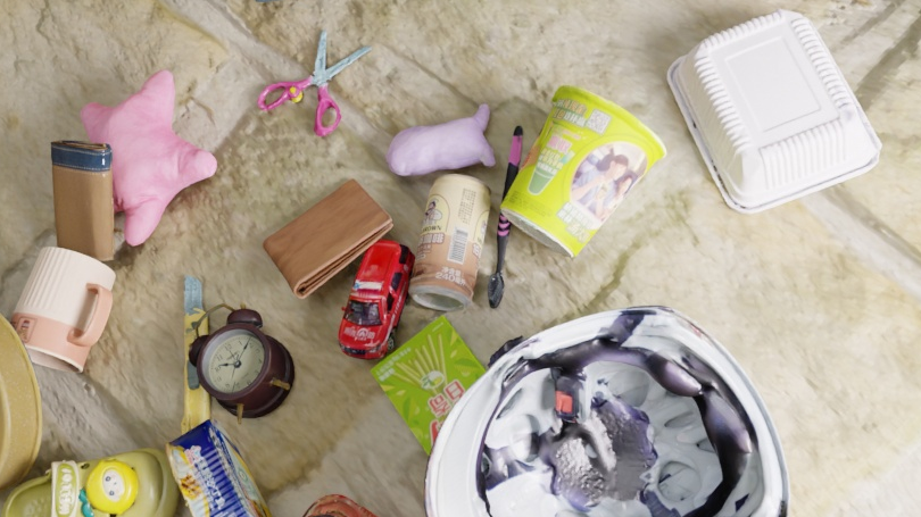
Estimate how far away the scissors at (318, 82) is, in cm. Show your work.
Opposite edges: (361, 47), (323, 136)
Actual size across the line of sight ~ 10.1 cm
Size in pixels = sqrt((361 - 323)**2 + (136 - 47)**2) = 97 px
Focal length ~ 1040 px
Depth = focal length * actual size / size in pixels = 1040 * 10.1 / 97 = 108.3 cm
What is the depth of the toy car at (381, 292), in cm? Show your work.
Opposite edges: (394, 241), (356, 358)
Actual size across the line of sight ~ 11.3 cm
Size in pixels = sqrt((394 - 356)**2 + (358 - 241)**2) = 123 px
Depth = focal length * actual size / size in pixels = 1040 * 11.3 / 123 = 95.5 cm
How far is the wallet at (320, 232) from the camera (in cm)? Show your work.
Opposite edges: (281, 273), (378, 204)
Actual size across the line of sight ~ 11.5 cm
Size in pixels = sqrt((378 - 281)**2 + (273 - 204)**2) = 119 px
Depth = focal length * actual size / size in pixels = 1040 * 11.5 / 119 = 100.5 cm
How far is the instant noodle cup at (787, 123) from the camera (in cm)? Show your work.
Opposite edges: (733, 26), (813, 192)
Actual size across the line of sight ~ 16.2 cm
Size in pixels = sqrt((813 - 733)**2 + (192 - 26)**2) = 184 px
Depth = focal length * actual size / size in pixels = 1040 * 16.2 / 184 = 91.6 cm
